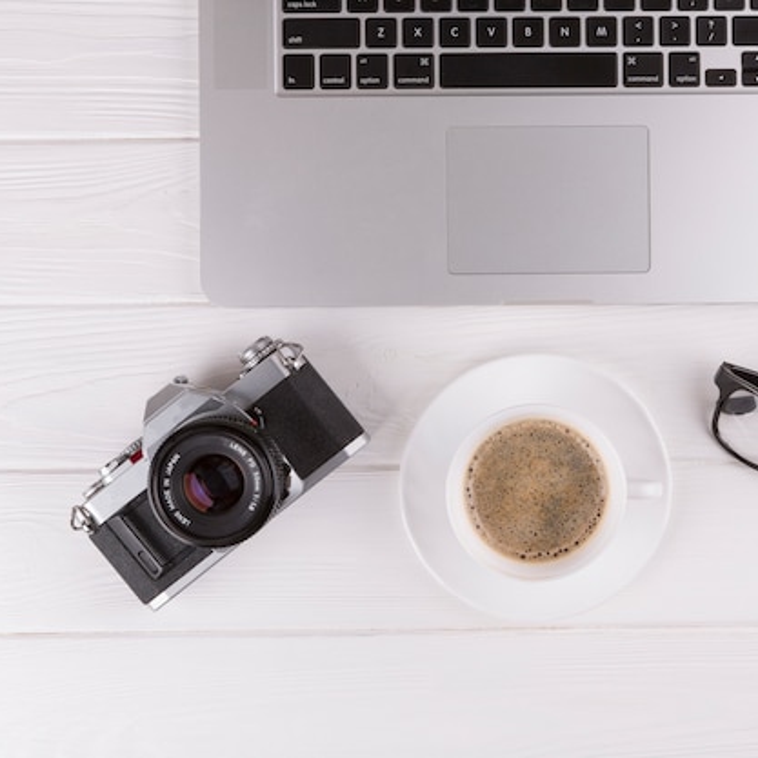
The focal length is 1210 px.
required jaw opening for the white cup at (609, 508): 3 inches
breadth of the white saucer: 5 inches
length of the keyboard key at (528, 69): 3 inches
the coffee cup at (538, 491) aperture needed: 4 inches
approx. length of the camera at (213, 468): 6 inches
